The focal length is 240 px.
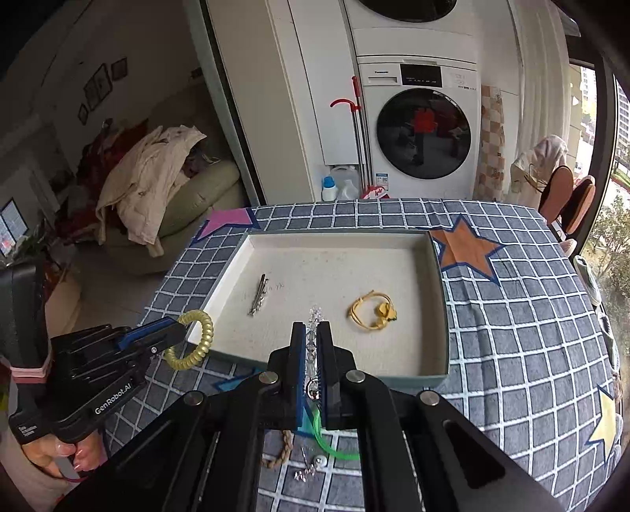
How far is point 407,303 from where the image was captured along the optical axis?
0.28 m

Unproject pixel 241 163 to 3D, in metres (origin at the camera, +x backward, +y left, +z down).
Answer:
(-1.077, 0.325, -0.518)

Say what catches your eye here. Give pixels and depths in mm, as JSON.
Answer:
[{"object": "braid", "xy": [284, 453], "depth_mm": 177}, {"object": "counter", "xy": [512, 335], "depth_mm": 206}, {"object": "silver clip", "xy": [258, 295], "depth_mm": 322}]

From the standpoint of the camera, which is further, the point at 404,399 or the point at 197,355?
the point at 197,355

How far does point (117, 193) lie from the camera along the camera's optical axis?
842 millimetres

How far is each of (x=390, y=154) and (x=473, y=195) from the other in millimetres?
568

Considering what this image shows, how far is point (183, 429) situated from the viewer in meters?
0.05

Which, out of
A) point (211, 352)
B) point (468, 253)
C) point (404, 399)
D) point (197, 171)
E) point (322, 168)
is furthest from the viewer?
point (322, 168)

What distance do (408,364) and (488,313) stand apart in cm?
12.6

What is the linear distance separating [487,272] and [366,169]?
996mm

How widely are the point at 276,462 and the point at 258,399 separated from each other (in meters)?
0.18

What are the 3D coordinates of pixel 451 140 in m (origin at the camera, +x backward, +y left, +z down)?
(-0.918, -0.708, -0.637)

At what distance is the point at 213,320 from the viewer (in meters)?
0.31

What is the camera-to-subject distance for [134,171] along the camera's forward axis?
2.738ft

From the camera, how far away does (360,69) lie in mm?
815

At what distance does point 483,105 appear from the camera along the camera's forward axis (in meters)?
0.76

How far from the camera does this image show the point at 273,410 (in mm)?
65

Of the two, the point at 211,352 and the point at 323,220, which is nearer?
the point at 211,352
